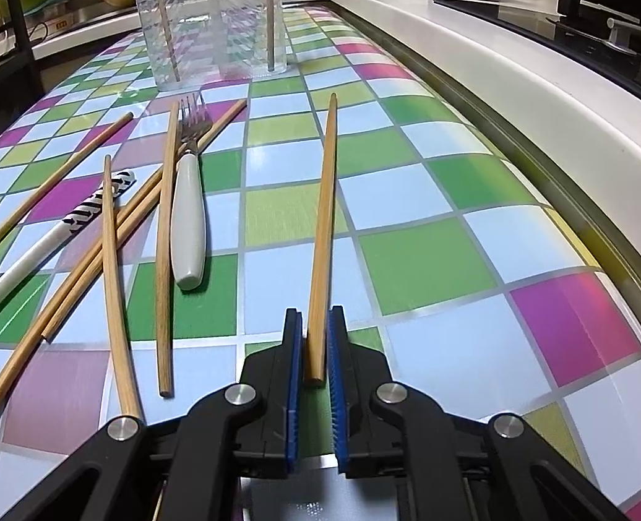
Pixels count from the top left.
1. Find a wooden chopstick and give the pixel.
<323, 220>
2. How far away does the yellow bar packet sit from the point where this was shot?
I can't see the yellow bar packet here.
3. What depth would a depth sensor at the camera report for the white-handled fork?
6.6 inches
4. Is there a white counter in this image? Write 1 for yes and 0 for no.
1
